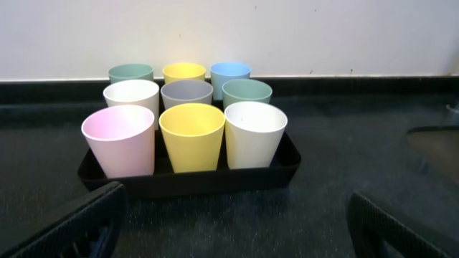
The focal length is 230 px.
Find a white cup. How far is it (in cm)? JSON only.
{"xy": [251, 122], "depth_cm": 30.4}
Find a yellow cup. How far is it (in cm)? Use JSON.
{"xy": [191, 121], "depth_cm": 30.2}
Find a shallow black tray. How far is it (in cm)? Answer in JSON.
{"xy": [166, 183], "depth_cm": 26.4}
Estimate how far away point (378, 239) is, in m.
0.074
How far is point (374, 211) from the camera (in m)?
0.076
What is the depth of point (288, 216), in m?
0.263
